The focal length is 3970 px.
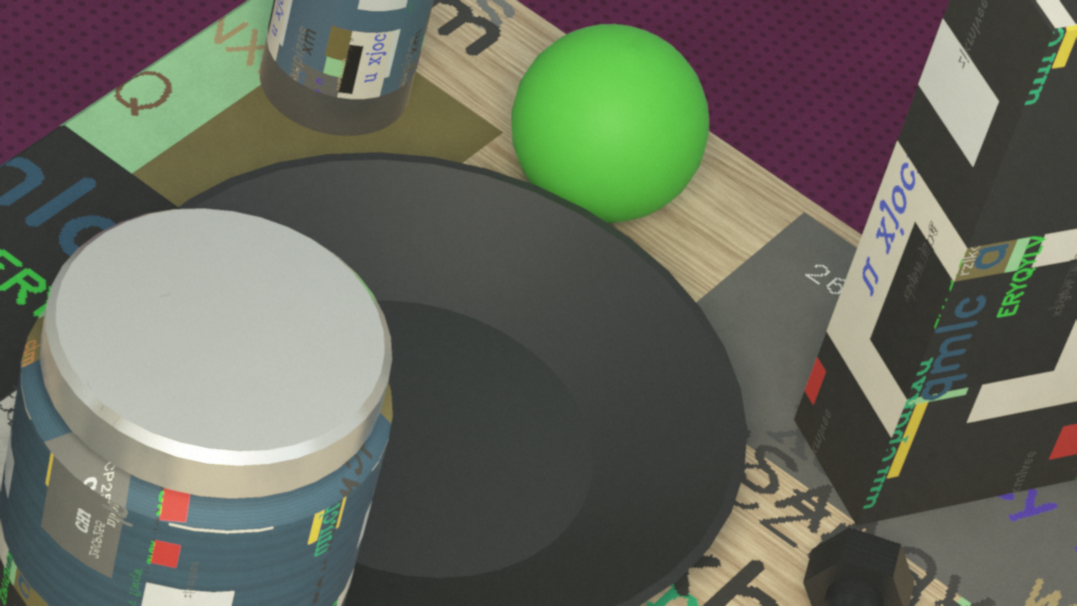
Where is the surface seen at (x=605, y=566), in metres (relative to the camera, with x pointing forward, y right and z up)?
(1.039, 0.018, -0.069)

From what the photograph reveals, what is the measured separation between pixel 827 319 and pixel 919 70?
1519 millimetres

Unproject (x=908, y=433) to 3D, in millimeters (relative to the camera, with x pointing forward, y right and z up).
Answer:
(1061, 99, -35)

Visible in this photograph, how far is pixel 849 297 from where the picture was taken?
42.06 inches

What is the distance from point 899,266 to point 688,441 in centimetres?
7.8

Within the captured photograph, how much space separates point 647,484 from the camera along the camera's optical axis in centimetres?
106.6

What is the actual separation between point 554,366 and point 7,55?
1.424m

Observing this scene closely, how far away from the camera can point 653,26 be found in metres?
2.617

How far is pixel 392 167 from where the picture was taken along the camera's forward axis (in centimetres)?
111.3

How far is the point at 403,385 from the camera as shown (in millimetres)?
1082

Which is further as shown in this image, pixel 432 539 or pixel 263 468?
pixel 432 539

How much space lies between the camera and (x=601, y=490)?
106.8cm

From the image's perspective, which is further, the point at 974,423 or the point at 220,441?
the point at 974,423

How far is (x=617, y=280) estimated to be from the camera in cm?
110.6

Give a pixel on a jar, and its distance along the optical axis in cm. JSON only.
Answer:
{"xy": [195, 421], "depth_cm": 85.7}

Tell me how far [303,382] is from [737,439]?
0.222m

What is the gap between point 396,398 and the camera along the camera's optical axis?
1079 millimetres
